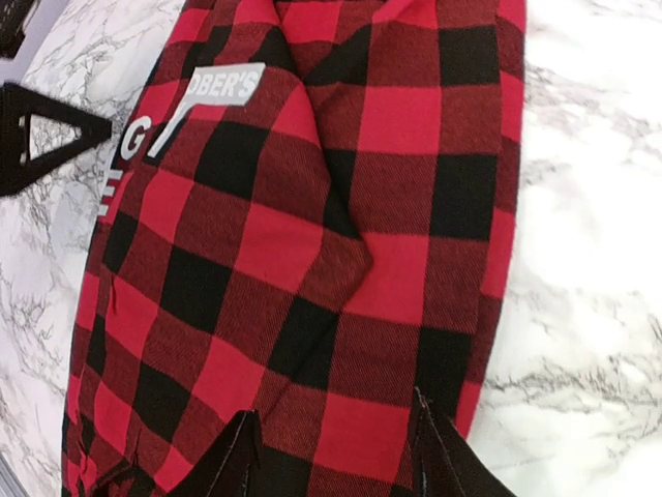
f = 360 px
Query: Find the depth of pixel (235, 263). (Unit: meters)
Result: 0.172 m
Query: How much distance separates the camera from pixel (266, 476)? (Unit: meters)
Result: 0.152 m
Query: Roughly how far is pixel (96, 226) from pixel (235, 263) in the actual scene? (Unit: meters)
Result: 0.138 m
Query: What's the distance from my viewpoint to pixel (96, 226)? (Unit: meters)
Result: 0.228 m
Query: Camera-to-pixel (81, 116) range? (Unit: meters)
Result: 0.175 m
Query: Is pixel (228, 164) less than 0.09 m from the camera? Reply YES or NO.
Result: NO
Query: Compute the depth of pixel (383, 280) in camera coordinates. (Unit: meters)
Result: 0.153 m
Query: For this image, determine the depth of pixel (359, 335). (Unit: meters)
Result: 0.153 m
